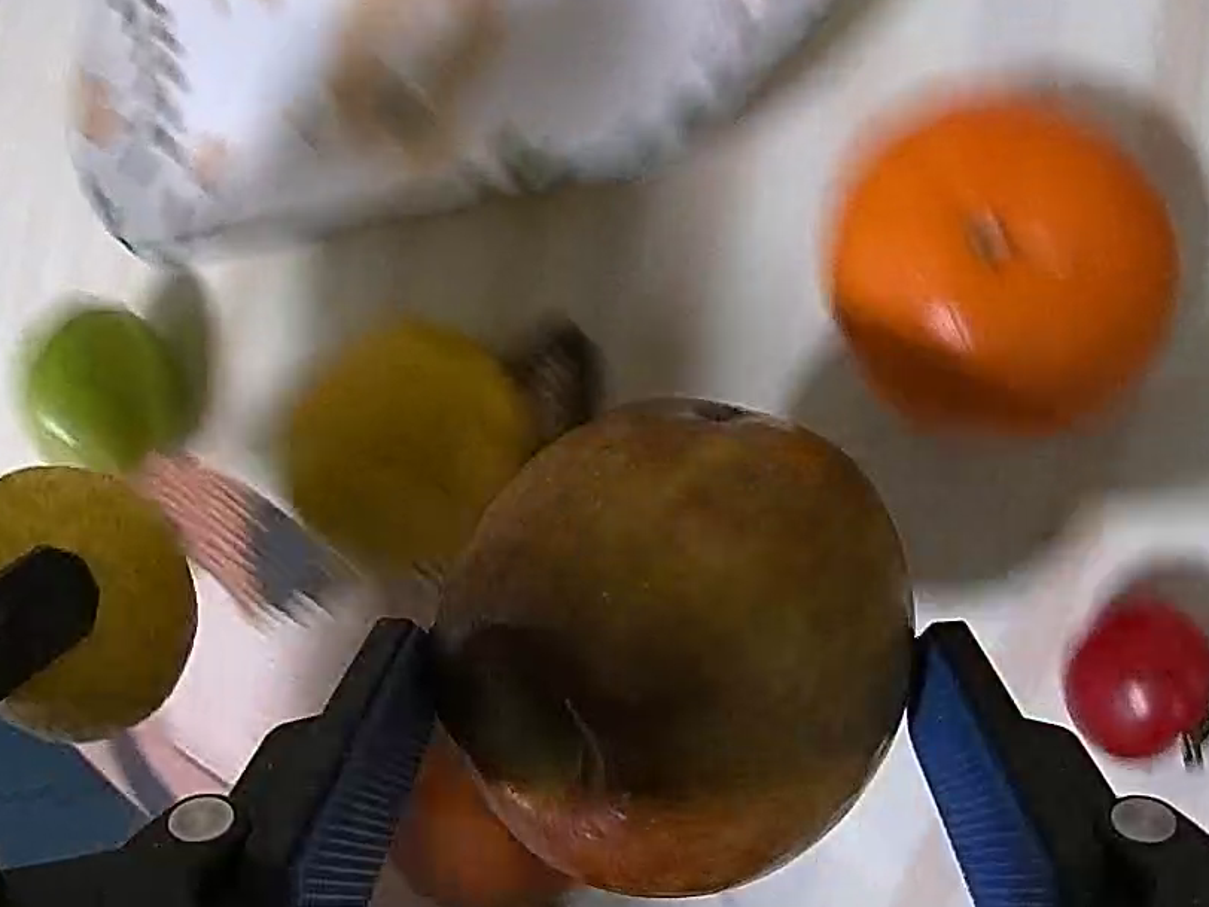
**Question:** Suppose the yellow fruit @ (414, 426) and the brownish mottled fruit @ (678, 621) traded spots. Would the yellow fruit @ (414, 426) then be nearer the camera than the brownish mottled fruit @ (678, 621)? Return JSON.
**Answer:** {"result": "yes"}

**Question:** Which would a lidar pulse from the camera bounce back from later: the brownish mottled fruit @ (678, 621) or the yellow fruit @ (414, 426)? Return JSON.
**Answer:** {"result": "the yellow fruit"}

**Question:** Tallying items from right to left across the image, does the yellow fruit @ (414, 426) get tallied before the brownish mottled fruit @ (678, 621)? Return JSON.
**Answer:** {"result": "no"}

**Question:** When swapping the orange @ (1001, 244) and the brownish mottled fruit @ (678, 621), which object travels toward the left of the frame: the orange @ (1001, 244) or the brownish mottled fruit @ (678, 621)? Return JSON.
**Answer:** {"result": "the orange"}

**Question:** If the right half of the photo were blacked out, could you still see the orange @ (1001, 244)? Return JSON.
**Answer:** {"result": "no"}

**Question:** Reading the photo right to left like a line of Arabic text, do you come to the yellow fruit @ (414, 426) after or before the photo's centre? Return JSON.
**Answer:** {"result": "after"}

